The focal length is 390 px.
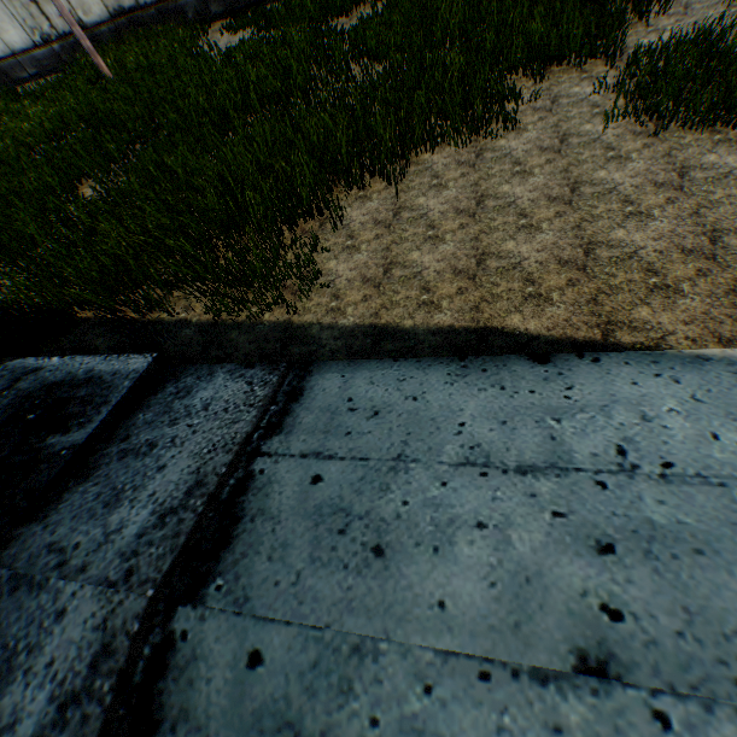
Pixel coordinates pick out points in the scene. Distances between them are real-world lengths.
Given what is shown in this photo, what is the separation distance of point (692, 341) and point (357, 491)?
2.81 metres

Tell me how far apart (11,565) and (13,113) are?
14.7 meters

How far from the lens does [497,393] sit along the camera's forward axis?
9.81 feet

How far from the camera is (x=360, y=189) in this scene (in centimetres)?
531

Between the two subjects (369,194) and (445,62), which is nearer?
(369,194)

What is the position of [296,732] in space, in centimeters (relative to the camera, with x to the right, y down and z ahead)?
(-33, 166, 175)

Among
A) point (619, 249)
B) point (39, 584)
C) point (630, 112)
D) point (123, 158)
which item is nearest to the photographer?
point (39, 584)

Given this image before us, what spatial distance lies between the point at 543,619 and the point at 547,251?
3.27 metres

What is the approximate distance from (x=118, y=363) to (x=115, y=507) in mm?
1966

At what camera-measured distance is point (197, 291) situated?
4.73m

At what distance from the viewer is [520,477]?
239 cm

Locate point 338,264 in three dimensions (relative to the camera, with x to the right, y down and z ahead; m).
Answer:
(-0.36, -1.23, 4.58)

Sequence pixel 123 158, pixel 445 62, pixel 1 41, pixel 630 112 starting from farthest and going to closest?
pixel 1 41
pixel 123 158
pixel 445 62
pixel 630 112

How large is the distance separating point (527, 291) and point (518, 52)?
467 centimetres

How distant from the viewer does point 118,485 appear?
3.04 meters

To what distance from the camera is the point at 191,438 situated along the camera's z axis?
331cm

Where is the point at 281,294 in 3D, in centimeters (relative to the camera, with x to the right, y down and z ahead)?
(-99, -83, 439)

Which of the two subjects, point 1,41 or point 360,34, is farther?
point 1,41

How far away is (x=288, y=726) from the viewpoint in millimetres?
1771

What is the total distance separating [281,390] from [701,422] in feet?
10.3

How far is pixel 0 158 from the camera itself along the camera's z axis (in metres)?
10.1

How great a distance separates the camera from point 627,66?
4972mm

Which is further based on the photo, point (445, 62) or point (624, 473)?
point (445, 62)
